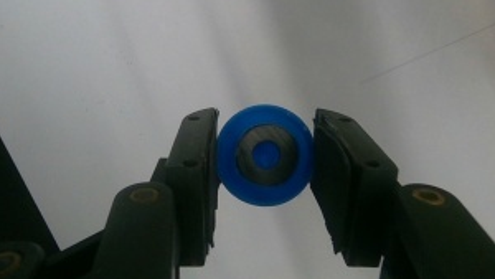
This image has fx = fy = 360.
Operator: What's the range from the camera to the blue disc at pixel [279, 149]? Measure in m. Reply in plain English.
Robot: Along the camera's viewing axis, the blue disc at pixel [279, 149] is 0.089 meters out.
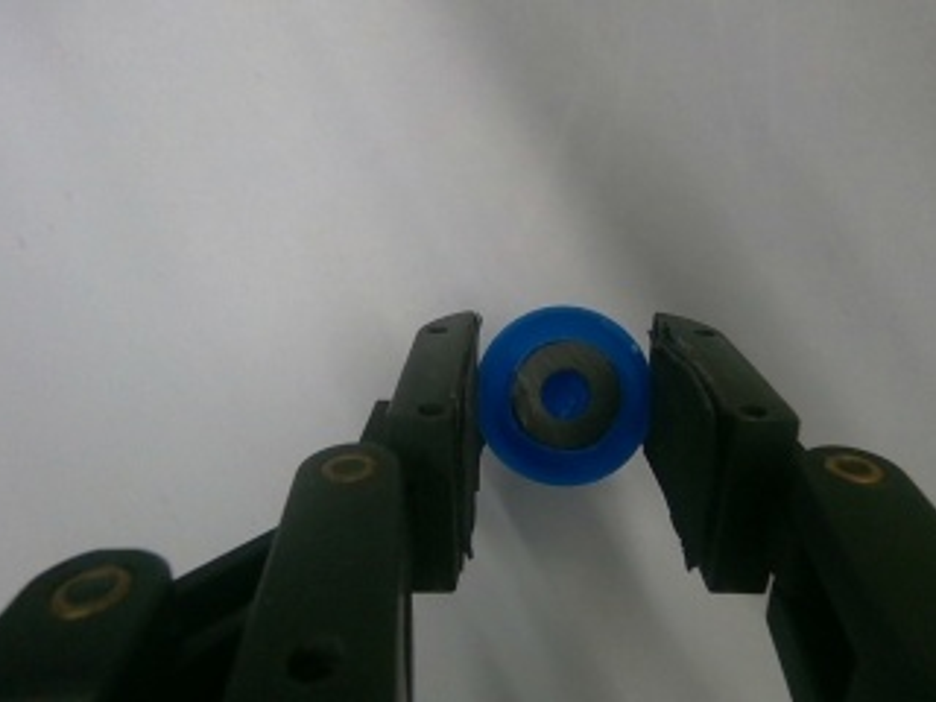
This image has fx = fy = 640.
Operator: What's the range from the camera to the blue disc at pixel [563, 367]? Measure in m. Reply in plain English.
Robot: Along the camera's viewing axis, the blue disc at pixel [563, 367] is 0.089 meters out.
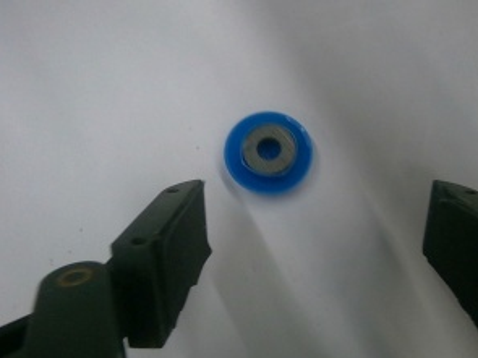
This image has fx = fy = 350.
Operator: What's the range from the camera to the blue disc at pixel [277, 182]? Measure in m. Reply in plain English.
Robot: Along the camera's viewing axis, the blue disc at pixel [277, 182] is 0.118 meters out.
